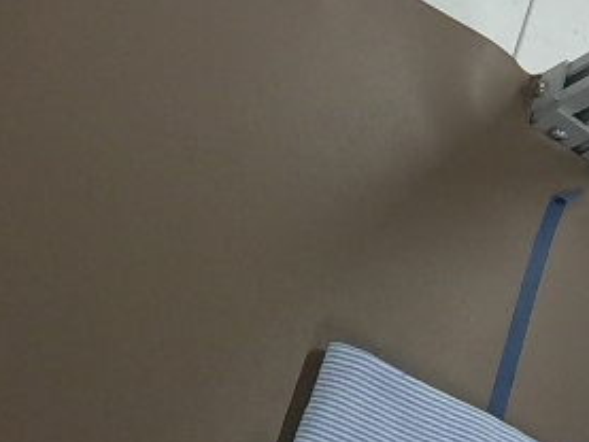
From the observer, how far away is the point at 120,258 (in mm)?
400

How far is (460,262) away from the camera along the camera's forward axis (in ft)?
1.557

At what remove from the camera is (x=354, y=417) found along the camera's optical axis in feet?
1.360

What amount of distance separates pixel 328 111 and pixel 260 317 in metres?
0.106

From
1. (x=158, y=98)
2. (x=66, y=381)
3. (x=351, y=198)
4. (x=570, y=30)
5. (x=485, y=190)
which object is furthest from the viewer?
(x=570, y=30)

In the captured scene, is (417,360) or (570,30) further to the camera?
(570,30)

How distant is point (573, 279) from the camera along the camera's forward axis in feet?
1.654

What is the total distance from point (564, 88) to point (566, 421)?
16.9cm

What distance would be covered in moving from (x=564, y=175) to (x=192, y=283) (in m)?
0.221

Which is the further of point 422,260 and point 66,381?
point 422,260

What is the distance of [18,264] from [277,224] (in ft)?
0.365

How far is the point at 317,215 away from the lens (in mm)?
446

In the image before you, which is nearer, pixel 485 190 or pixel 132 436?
pixel 132 436

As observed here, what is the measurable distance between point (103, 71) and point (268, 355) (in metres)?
0.137

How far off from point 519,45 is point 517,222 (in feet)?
0.723

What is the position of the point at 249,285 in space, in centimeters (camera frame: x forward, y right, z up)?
(42.2, -1.9, -2.7)

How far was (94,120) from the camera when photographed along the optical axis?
410 mm

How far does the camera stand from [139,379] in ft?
1.279

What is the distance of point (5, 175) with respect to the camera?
389mm

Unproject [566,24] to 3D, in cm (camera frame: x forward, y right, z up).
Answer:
(70.3, 19.7, 14.3)

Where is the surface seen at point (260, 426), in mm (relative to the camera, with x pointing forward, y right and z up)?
(407, -14, -84)

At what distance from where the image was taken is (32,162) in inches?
15.53

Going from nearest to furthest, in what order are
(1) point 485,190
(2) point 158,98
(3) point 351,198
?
(2) point 158,98
(3) point 351,198
(1) point 485,190
